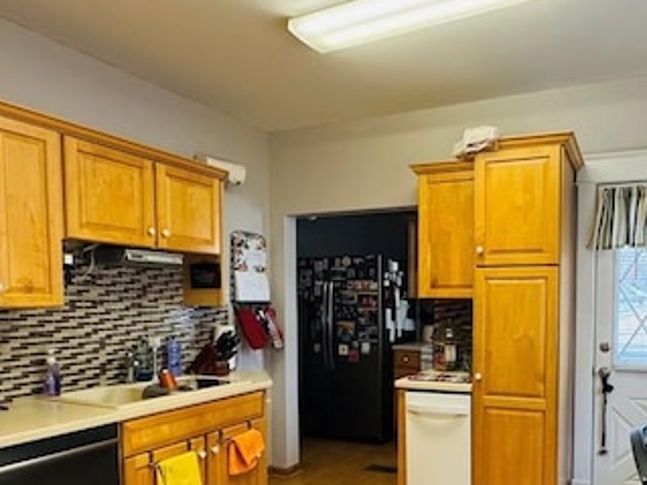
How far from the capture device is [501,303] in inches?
104

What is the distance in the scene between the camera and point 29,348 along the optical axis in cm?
287

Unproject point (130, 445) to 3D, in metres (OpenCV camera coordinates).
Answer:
(-0.81, 0.90, 2.43)

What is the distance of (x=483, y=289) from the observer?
2717 millimetres

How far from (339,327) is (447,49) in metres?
2.99

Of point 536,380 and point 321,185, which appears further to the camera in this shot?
point 321,185

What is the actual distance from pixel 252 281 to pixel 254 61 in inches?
59.7

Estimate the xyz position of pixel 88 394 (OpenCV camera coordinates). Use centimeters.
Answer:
(-115, 81, 294)

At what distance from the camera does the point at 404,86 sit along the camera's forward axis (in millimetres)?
3319

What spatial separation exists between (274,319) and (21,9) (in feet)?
7.29

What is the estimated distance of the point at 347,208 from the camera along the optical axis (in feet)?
13.1

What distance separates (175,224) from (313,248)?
9.63 ft

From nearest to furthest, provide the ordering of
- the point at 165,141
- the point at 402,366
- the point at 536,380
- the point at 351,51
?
the point at 536,380
the point at 351,51
the point at 165,141
the point at 402,366

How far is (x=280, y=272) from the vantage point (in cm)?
427

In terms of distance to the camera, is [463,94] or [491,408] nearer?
[491,408]

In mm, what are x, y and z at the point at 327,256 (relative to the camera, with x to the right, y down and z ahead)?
(96, 176, 5449)

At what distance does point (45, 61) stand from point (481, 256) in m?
2.36

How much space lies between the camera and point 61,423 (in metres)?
2.22

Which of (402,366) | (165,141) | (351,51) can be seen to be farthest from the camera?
(402,366)

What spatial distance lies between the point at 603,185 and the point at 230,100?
242 centimetres

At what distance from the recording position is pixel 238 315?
3986 millimetres

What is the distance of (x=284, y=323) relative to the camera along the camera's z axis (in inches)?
164

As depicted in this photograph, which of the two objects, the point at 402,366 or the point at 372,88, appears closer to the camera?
the point at 372,88
